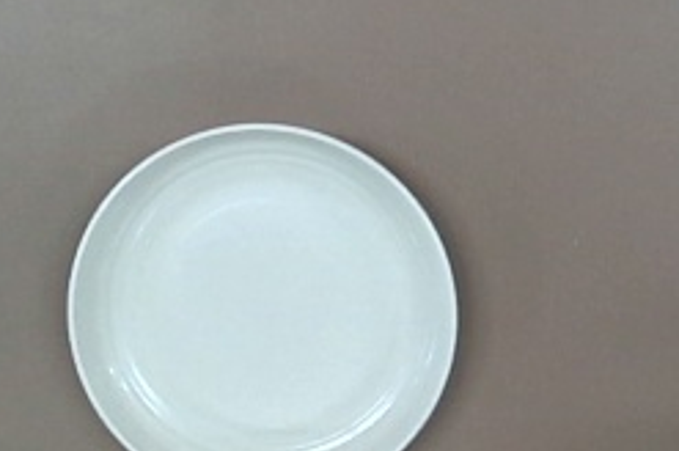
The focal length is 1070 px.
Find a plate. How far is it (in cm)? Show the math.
Location: (265, 298)
Endpoints: (70, 314), (454, 314)
Span in the image = 454 - 70 = 384 px
Actual span: about 19.7 cm
Depth = focal length * actual span / span in the image = 1070 * 19.7 / 384 = 54.9 cm
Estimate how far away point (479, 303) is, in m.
0.56
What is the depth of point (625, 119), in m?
0.55
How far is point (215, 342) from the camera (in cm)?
56.3
